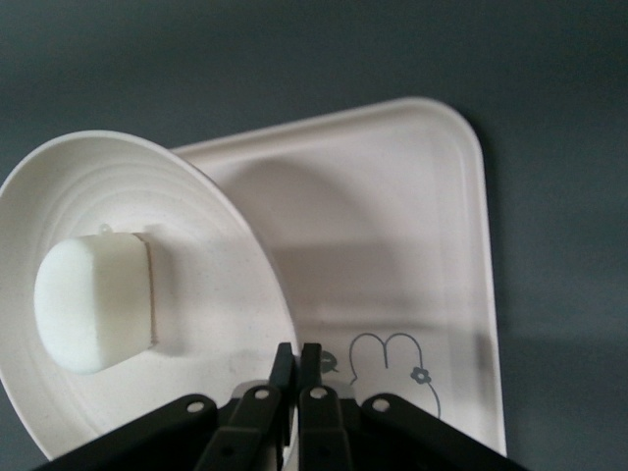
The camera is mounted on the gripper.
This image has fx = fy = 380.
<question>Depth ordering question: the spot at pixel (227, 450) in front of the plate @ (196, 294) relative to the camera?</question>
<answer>Yes.</answer>
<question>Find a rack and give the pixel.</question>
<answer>I can't spot any rack.</answer>
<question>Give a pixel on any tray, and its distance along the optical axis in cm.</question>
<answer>(412, 226), 20.1 cm</answer>
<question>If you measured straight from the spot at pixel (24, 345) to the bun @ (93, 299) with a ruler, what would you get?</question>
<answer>The real-world distance between the spot at pixel (24, 345) and the bun @ (93, 299) is approximately 8.5 cm.</answer>
